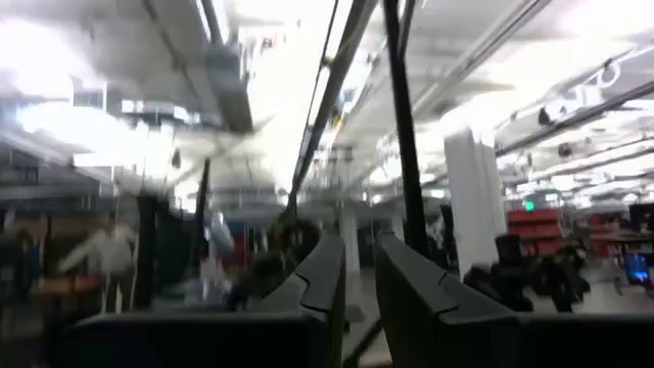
- depth from camera for pixel [616, 58]
Measure in feet. Return JSON.
- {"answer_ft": 11.5}
- Estimate the true distance between pixel [272, 94] and pixel [52, 158]. Measure in feet. Return JSON.
- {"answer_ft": 10.4}
- What depth would a depth sensor at the camera report for pixel [52, 158] in feet? Return JSON.
- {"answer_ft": 14.2}
- From the camera's point of view, which is nearer: pixel [272, 94] or pixel [510, 111]? Return JSON.
- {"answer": "pixel [272, 94]"}
- At what distance from the camera does pixel [595, 212] appear in feet? Return JSON.
- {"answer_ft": 15.6}
- Distance from camera: which is greater, pixel [473, 48] or pixel [374, 209]? Return JSON.
- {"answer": "pixel [374, 209]"}
